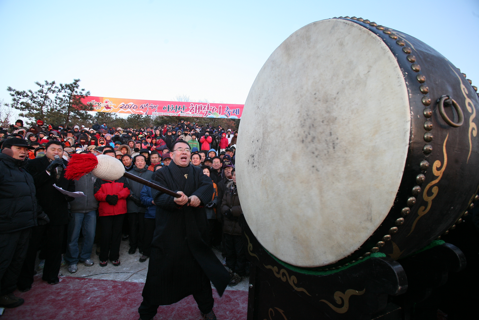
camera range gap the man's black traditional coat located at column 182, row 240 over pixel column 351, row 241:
59.5in
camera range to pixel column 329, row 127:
46.7in
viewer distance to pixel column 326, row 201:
46.0in
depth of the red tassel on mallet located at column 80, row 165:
67.8in
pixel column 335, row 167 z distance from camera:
45.1in
